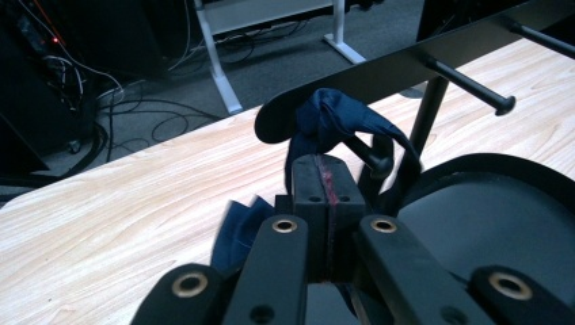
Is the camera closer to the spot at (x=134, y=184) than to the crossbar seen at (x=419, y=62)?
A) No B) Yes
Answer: A
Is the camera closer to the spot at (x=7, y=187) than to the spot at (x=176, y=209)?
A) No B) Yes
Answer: A
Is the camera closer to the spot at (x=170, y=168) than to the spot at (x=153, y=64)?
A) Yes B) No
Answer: A
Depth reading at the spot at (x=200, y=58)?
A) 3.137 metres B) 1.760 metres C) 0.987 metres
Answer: B
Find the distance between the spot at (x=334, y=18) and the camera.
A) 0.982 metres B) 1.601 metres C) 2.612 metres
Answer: B
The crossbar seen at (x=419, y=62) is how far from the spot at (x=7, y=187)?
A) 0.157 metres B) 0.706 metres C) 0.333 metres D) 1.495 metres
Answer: D
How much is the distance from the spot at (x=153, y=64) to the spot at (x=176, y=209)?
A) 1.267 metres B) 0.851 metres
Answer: A
